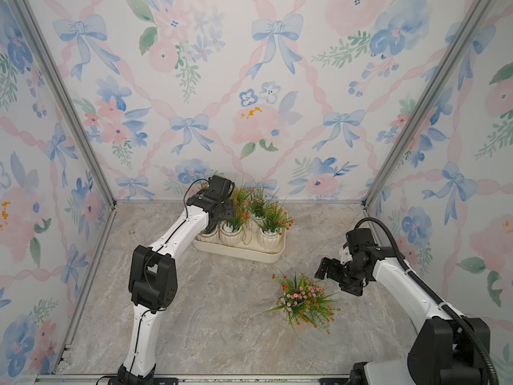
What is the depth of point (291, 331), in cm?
87.4
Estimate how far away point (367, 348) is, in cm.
84.1
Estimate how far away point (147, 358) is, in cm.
64.3
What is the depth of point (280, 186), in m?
1.217
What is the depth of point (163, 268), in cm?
54.8
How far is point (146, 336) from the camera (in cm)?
61.2
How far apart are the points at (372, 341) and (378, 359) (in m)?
0.052
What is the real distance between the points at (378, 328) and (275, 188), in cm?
67.1
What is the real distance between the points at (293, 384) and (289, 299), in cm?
24.9
